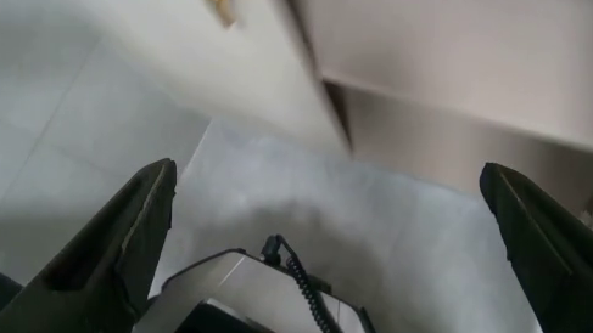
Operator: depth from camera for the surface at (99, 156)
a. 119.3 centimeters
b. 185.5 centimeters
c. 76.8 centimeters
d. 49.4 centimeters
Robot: c
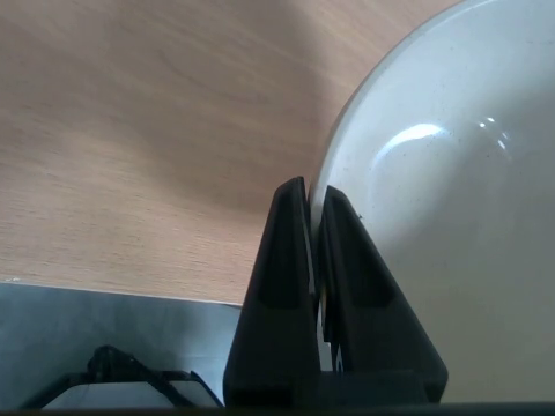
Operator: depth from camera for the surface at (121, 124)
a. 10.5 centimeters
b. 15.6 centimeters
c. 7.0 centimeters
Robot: b
